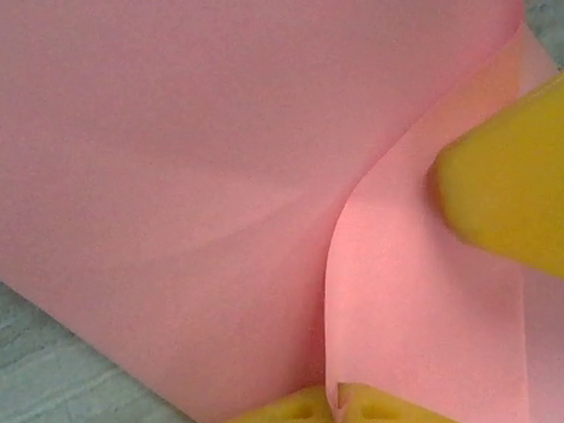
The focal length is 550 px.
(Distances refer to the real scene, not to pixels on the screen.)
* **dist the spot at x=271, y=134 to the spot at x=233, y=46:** 0.6 inches
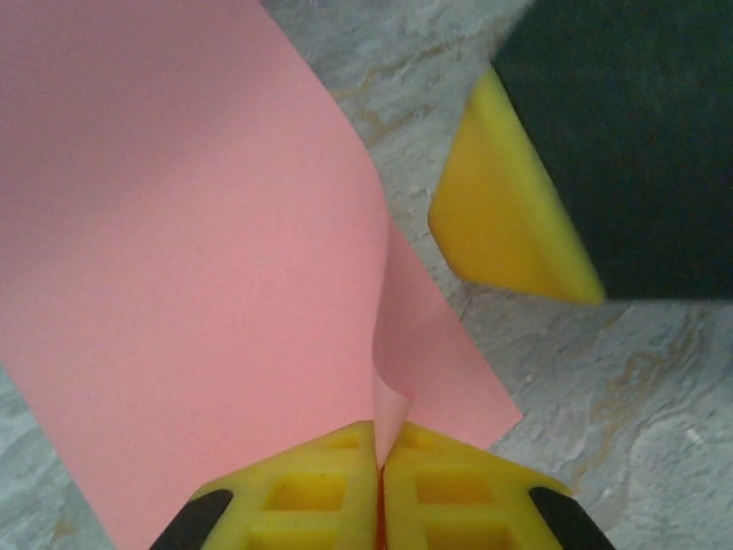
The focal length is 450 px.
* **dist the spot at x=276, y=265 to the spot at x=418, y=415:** 2.2 inches
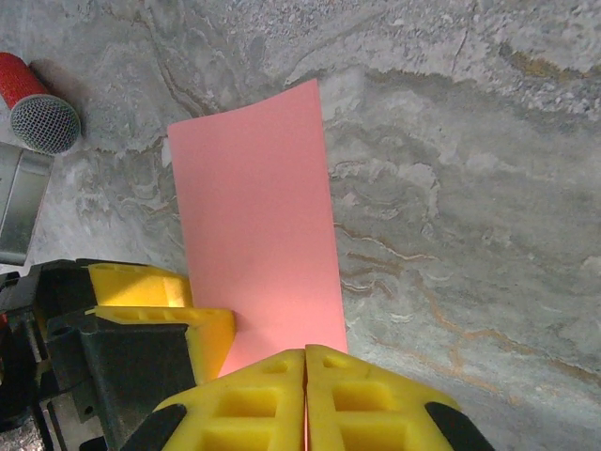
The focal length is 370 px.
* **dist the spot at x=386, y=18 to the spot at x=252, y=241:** 4.2 inches
